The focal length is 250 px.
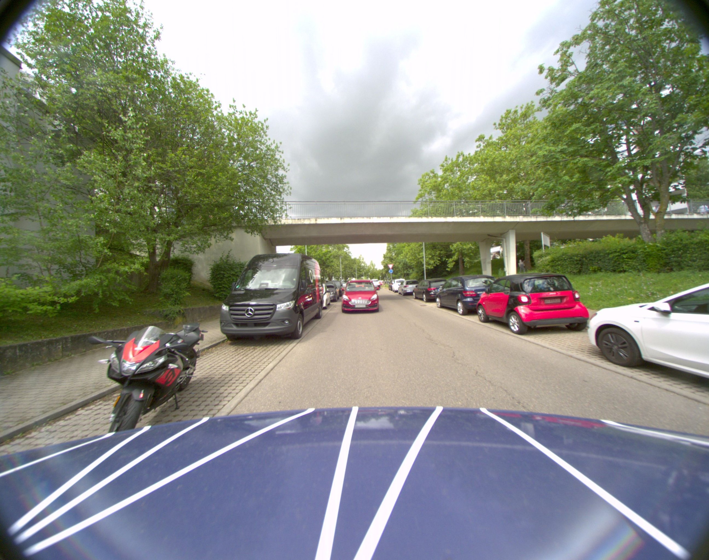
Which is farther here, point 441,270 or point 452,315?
point 441,270

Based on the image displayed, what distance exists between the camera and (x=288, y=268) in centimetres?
732

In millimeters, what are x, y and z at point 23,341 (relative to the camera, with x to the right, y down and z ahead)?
(-6763, 1195, 5064)

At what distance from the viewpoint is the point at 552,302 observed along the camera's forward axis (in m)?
6.06

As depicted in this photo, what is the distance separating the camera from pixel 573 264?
11975 millimetres

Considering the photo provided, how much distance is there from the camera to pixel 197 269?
1587cm

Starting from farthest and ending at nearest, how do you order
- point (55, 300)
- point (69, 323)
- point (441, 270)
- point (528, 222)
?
1. point (441, 270)
2. point (528, 222)
3. point (69, 323)
4. point (55, 300)

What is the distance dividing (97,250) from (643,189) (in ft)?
59.7

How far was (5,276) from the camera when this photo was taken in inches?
262

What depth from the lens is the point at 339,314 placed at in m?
12.9

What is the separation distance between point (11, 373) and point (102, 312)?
434 centimetres

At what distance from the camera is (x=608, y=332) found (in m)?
4.14

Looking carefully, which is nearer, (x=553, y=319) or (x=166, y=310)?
(x=553, y=319)

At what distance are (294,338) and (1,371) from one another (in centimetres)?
505

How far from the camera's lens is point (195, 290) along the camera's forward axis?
13650 millimetres

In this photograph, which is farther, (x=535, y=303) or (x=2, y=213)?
(x=2, y=213)

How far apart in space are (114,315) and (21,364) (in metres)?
3.91

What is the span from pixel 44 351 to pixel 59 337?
35.5 inches

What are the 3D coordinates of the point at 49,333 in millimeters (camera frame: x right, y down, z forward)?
(-7119, 1178, 5789)

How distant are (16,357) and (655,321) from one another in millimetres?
10489

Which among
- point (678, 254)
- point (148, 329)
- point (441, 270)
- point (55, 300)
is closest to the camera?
point (55, 300)

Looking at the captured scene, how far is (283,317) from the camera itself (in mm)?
6079

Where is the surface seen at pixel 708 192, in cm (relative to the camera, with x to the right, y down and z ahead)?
(7354, -1890, 5193)
